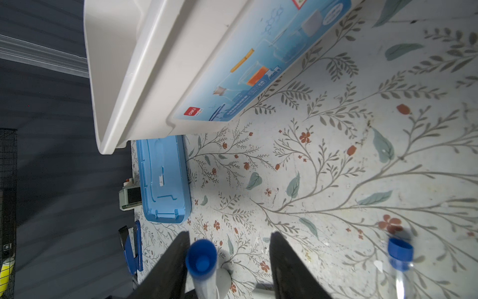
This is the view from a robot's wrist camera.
Along the camera's viewing axis, the blue cap seen at (201, 257) is 8 cm out.
The camera sees the white bin at a depth of 12 cm.
